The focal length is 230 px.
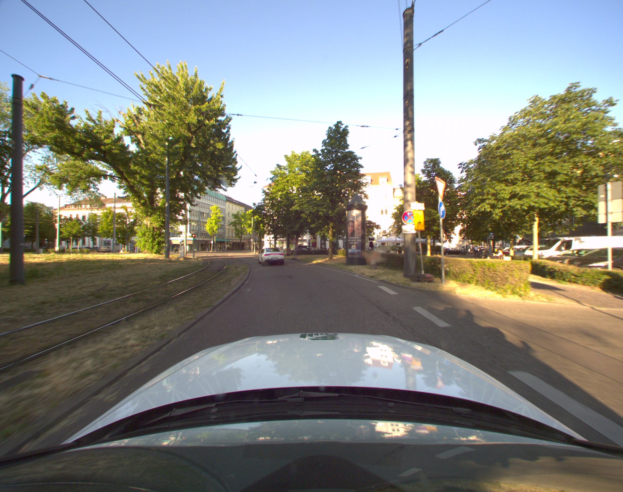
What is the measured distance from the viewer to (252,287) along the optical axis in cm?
906

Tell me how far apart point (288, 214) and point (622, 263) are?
26.1m

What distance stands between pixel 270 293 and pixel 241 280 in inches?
128

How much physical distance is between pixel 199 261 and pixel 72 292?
18220 mm

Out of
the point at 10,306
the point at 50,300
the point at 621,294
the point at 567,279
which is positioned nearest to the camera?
the point at 10,306

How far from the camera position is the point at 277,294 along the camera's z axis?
748 centimetres

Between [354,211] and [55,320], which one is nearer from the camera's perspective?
[55,320]

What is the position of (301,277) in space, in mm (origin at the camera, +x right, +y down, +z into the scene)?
(-704, 1596, 11491)

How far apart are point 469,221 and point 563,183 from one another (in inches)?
295

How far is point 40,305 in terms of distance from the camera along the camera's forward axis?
5777 mm

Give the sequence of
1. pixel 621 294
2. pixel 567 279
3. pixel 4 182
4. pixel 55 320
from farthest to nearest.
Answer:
pixel 4 182 → pixel 567 279 → pixel 621 294 → pixel 55 320

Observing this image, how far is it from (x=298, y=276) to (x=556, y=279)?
10.7 metres

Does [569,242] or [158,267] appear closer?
[158,267]

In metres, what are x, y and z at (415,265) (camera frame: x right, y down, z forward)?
(4.95, 1.03, 11.62)

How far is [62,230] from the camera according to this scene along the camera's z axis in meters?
46.2

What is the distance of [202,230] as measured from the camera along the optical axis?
240ft

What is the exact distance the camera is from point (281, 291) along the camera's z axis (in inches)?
322

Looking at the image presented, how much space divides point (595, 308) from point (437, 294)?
3.24 metres

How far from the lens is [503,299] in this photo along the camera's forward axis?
617cm

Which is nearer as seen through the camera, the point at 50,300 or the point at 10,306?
the point at 10,306

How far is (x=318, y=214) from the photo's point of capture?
20.1 m

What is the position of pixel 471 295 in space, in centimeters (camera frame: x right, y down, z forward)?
(440, 142, 659)

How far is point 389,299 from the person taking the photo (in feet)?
21.4
